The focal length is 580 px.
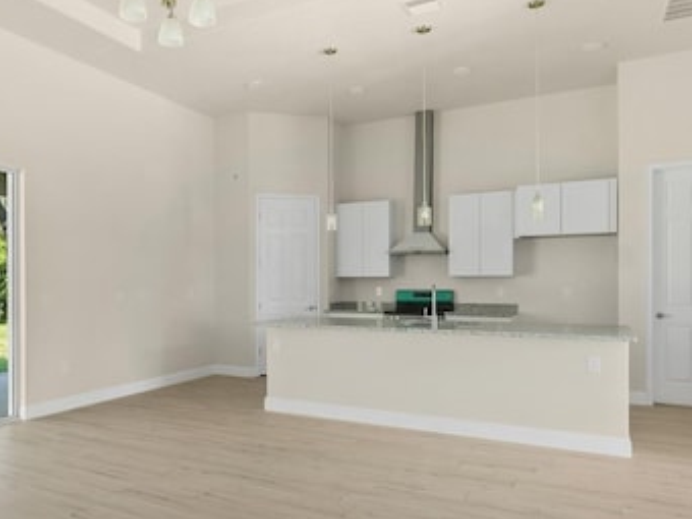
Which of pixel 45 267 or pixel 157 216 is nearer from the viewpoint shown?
pixel 45 267

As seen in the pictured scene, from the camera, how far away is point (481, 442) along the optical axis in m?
4.84

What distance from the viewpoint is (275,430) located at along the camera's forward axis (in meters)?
4.96

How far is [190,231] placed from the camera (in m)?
7.44

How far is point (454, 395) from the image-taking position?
5094 millimetres

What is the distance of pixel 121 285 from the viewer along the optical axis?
20.2ft

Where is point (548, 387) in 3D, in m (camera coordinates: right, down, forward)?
(1.52, 1.01, 4.85)

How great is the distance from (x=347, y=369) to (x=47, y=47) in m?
4.17

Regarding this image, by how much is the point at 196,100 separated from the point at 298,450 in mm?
4659

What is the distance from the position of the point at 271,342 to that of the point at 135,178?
2508mm

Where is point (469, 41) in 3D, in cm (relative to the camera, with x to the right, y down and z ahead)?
(107, -200, 578)

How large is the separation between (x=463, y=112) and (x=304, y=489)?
5997 millimetres

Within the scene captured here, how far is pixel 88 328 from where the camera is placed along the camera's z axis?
18.6 ft

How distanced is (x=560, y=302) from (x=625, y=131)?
83.0 inches

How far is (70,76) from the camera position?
218 inches

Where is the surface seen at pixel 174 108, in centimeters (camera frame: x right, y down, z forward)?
(-219, -189, 714)

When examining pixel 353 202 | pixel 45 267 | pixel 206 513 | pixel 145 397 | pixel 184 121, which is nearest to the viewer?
pixel 206 513

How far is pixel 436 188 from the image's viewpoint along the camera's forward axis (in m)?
8.26

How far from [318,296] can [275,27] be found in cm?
398

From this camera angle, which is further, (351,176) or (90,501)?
(351,176)

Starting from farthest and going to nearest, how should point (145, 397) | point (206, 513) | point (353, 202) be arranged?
point (353, 202) → point (145, 397) → point (206, 513)

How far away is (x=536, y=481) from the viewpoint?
155 inches

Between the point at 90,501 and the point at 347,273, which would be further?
the point at 347,273
